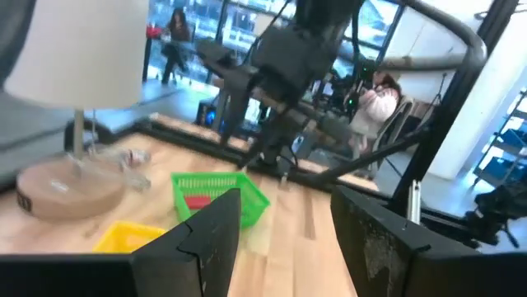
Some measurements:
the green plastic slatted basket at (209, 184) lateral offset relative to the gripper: 5 in to the left
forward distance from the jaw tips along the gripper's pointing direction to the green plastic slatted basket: 14 in
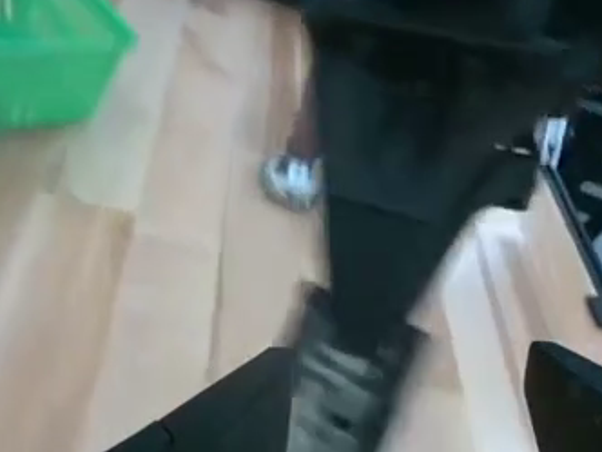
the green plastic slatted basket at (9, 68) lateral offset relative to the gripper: 7 in to the left
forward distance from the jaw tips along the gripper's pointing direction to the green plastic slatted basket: 7 in
